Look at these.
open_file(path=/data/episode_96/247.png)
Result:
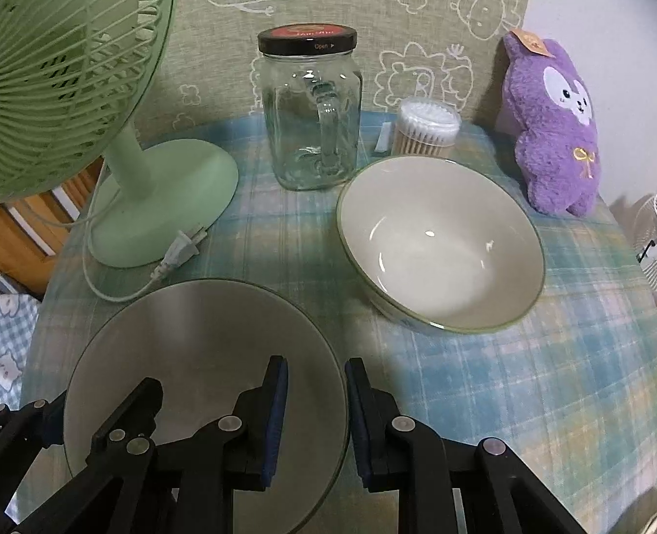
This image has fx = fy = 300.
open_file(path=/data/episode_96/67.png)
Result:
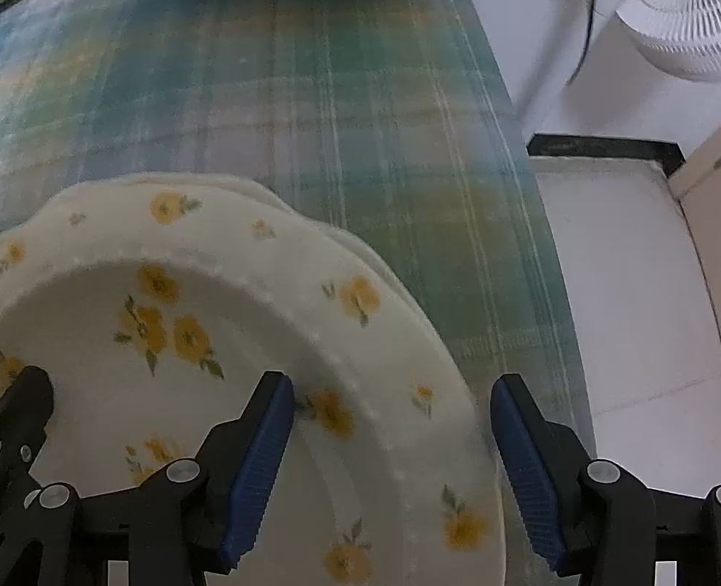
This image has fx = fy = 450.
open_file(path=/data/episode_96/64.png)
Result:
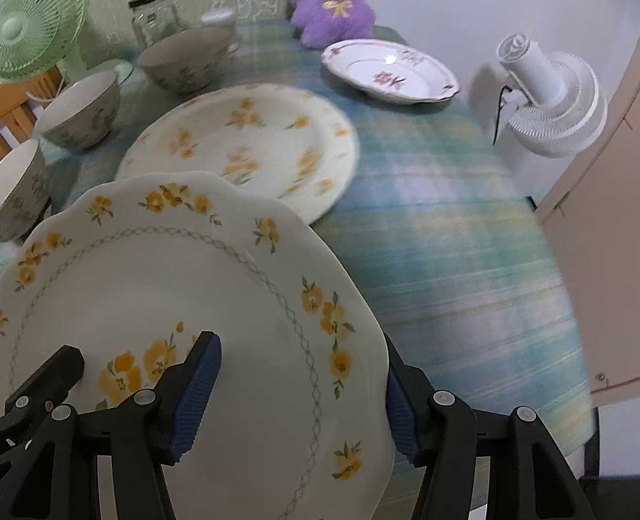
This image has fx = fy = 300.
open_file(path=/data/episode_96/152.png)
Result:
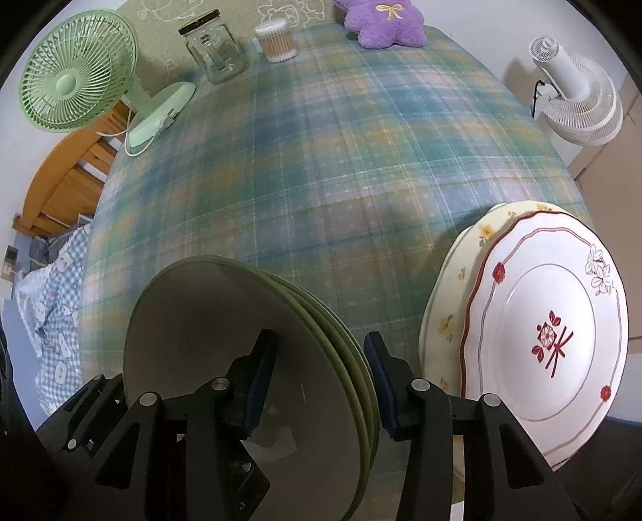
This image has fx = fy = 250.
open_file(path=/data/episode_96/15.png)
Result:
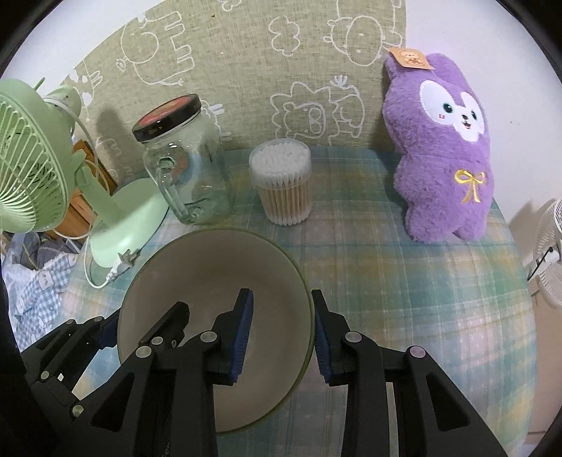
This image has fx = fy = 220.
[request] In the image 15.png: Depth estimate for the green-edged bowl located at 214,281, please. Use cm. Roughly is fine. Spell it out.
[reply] Sixteen centimetres
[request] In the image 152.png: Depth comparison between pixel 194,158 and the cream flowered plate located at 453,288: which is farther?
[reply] Pixel 194,158
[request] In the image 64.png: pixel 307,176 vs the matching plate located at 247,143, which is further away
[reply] The matching plate located at 247,143
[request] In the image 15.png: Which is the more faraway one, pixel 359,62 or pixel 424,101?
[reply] Pixel 359,62
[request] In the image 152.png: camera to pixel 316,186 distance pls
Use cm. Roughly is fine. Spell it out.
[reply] Twenty-one centimetres
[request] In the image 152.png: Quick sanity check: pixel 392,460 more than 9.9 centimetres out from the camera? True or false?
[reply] True
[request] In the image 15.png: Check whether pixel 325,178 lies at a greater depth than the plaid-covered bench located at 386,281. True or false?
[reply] True
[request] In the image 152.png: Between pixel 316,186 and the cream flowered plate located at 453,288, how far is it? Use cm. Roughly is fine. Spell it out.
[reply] Fourteen centimetres
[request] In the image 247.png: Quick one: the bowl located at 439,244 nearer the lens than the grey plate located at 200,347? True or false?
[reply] False
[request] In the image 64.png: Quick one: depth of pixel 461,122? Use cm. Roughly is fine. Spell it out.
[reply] Thirty-one centimetres
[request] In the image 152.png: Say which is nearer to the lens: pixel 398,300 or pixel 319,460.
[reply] Pixel 319,460
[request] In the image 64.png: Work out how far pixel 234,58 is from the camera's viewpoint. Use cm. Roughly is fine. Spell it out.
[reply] Thirty-seven centimetres
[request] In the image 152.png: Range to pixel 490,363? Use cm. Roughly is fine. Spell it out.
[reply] Twelve centimetres
